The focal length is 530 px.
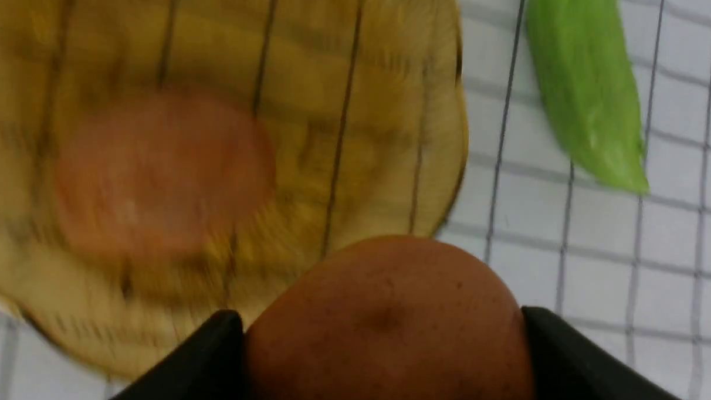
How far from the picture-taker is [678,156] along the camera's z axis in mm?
343

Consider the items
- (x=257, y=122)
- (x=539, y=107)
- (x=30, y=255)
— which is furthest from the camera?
(x=539, y=107)

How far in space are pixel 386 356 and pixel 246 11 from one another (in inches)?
9.59

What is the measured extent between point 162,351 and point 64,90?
13.5 centimetres

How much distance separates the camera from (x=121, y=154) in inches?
10.35

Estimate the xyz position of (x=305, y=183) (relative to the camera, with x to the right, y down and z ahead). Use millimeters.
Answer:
(-27, -9, 286)

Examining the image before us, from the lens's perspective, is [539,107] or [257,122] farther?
[539,107]

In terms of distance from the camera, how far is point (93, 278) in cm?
25.5

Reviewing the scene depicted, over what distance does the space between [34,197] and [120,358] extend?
8.8 cm

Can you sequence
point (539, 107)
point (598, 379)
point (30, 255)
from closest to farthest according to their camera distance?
point (598, 379) → point (30, 255) → point (539, 107)

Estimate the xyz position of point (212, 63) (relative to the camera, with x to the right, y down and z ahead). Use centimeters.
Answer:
(-7.5, -7.1, 28.0)

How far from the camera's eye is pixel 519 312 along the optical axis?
104mm

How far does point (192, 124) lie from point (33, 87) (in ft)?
0.24

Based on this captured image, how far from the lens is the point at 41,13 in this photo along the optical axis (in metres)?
0.26

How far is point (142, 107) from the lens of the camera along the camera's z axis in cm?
26.7

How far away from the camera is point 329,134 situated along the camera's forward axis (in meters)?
0.29

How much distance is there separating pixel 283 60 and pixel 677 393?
0.31 metres

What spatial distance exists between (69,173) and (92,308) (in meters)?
0.07

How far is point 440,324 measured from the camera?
8.9 cm

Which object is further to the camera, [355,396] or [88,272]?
[88,272]

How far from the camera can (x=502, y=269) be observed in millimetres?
309

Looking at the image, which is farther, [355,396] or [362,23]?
[362,23]

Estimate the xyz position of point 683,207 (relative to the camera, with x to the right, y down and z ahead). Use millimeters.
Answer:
(210, 5, 340)
